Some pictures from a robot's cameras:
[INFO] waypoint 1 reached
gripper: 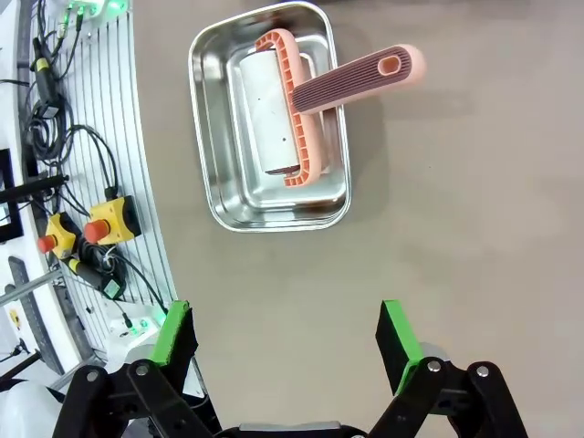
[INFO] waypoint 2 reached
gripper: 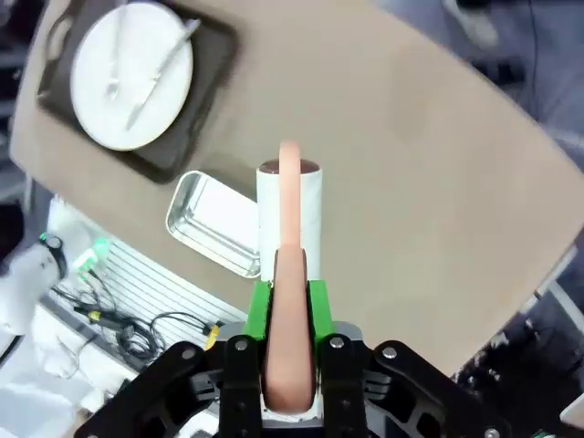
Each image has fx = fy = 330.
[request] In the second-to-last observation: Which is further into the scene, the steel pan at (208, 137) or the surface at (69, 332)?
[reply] The surface at (69, 332) is farther.
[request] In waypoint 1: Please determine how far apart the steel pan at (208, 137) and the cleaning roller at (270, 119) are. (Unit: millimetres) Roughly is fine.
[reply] I get 59 millimetres.
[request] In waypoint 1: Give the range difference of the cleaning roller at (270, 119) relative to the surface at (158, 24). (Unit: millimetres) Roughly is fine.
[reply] Roughly -47 millimetres.
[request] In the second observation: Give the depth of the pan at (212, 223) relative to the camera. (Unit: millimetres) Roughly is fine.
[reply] I'd estimate 577 millimetres.
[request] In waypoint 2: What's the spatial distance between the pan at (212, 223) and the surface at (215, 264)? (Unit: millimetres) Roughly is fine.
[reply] I get 84 millimetres.
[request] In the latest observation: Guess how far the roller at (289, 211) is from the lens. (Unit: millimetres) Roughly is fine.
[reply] The camera is 176 millimetres from the roller at (289, 211).
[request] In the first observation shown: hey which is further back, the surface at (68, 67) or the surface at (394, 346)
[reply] My answer is the surface at (68, 67).
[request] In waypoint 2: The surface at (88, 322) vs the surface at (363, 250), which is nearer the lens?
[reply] That's the surface at (363, 250).
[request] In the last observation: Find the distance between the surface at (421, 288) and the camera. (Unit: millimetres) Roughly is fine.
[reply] The camera is 570 millimetres from the surface at (421, 288).
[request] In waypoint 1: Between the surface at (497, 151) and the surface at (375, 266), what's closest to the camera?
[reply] The surface at (497, 151) is closer.
